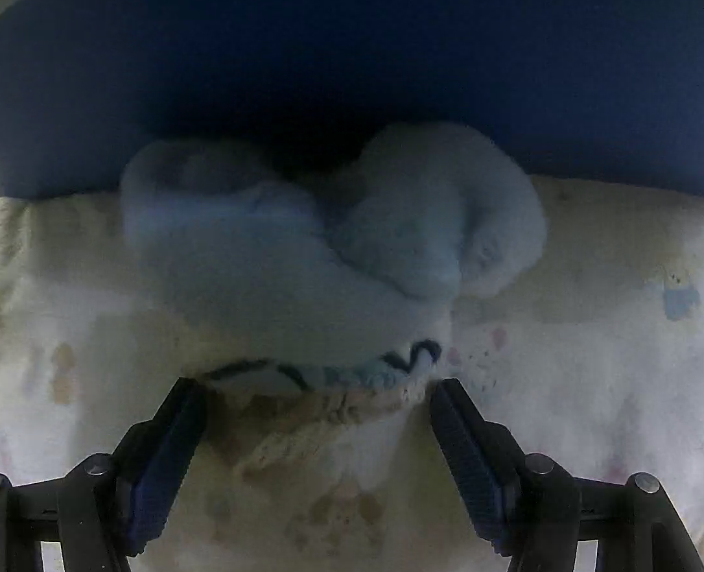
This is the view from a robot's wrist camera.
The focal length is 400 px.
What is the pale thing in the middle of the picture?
It is a bundled-up piece of soft, whitish fabric with some dark markings along its lower edge.
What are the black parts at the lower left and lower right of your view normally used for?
They are normally used for grasping and holding objects.
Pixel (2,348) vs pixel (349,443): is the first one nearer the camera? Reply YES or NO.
NO
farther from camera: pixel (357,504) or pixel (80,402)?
pixel (80,402)
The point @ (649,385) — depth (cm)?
9.8
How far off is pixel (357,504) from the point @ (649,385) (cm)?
10.0
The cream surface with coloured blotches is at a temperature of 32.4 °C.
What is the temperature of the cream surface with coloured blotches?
Its temperature is 32.4 °C.
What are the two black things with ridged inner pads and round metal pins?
They are the two fingers of your gripper.
